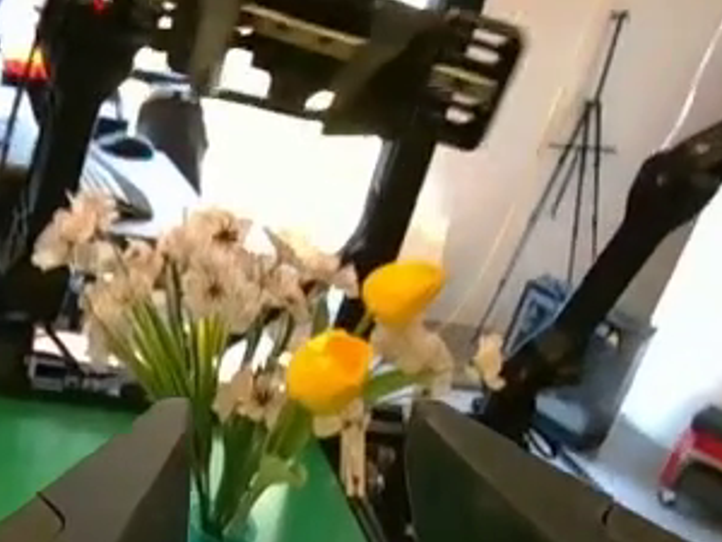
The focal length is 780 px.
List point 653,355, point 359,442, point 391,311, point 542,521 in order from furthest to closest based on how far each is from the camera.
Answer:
point 653,355, point 359,442, point 391,311, point 542,521

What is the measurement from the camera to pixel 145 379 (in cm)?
42.9

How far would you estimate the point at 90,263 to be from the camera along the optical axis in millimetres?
404

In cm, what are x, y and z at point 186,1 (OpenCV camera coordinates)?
(-7.7, -11.9, 33.9)

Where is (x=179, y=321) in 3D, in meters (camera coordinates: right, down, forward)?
(-0.100, 0.028, 0.417)

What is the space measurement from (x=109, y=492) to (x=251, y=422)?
0.356 metres

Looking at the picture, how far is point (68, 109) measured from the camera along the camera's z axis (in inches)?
24.97

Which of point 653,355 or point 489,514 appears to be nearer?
point 489,514

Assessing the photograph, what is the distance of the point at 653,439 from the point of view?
10.939 ft

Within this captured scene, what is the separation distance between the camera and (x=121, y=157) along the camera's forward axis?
1480 millimetres

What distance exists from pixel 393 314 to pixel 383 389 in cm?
4.3

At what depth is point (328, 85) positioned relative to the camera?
0.357 m

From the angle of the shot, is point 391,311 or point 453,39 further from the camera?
point 391,311

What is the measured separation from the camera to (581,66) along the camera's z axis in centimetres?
347.9

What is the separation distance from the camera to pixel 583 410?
3.139m

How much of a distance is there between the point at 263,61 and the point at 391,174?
462 mm

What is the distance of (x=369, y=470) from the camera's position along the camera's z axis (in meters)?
0.859

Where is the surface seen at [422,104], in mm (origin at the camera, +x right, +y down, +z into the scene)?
(25, -73, 355)

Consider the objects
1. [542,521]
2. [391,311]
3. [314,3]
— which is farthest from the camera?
[391,311]

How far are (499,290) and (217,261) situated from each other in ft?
11.384

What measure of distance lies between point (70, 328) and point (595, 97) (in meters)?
3.110

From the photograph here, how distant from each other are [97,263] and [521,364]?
666 millimetres

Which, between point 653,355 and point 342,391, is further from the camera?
point 653,355
